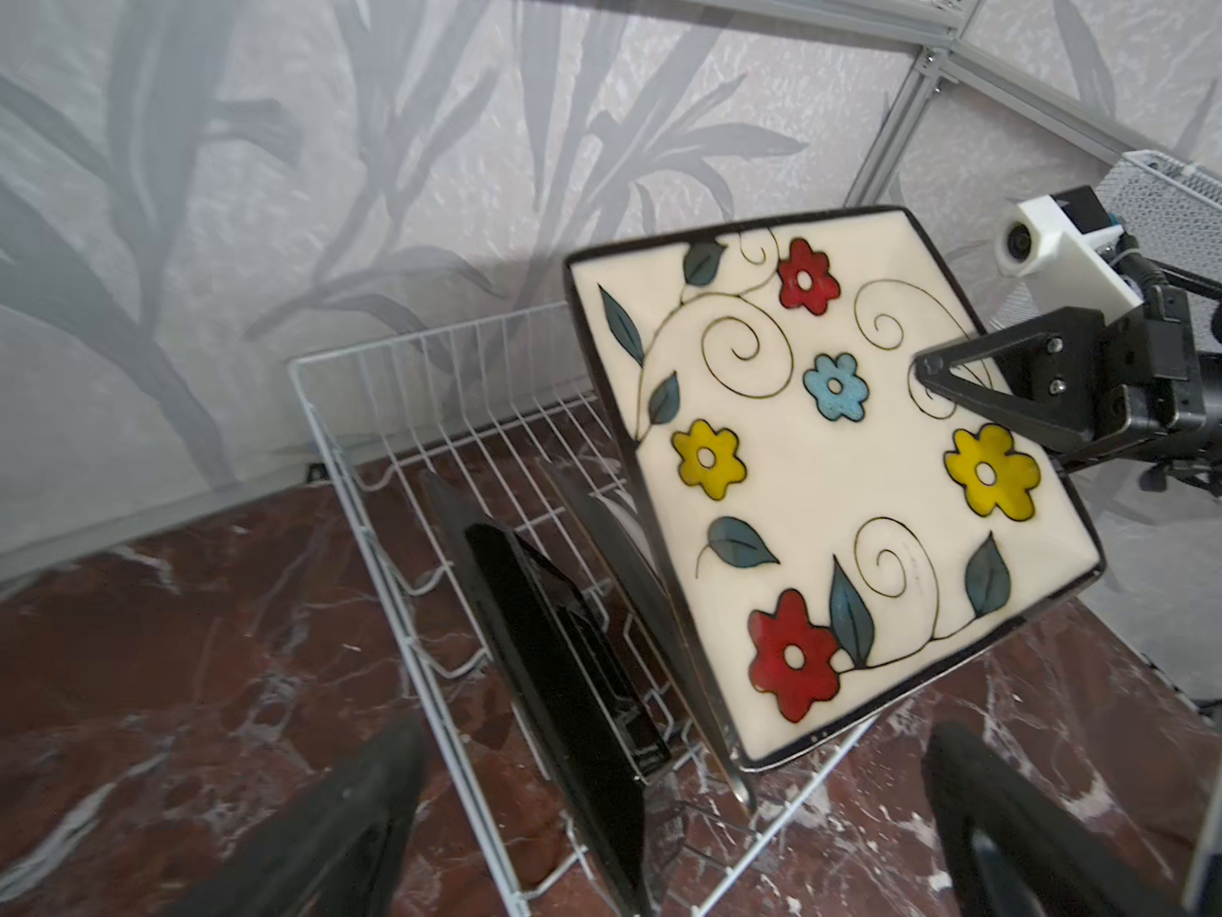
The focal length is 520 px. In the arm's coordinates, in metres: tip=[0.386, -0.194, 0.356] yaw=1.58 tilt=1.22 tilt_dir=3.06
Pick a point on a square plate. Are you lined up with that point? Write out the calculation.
Square plate: pixel (866, 533)
Going straight down, the gripper lands at: (535, 905)
Error right in the picture ≈ 0.103 m
Error up in the picture ≈ 0.101 m
Picture right, in the arm's axes = (cos(yaw), sin(yaw)) = (cos(1.58), sin(1.58)) = (-0.009, 1.000)
Picture up, in the arm's axes = (-sin(yaw), cos(yaw)) = (-1.000, -0.009)
Move = error right * picture right + error up * picture up = 0.103 * (-0.009, 1.000) + 0.101 * (-1.000, -0.009) = (-0.102, 0.102) m
Target = tip + move = (0.386, -0.194) + (-0.102, 0.102) = (0.284, -0.092) m
Distance to move = sqrt((-0.102)^2 + 0.102^2) = 0.144 m
Lined up (within 0.02 m)? 0.144 >= 0.02, so no
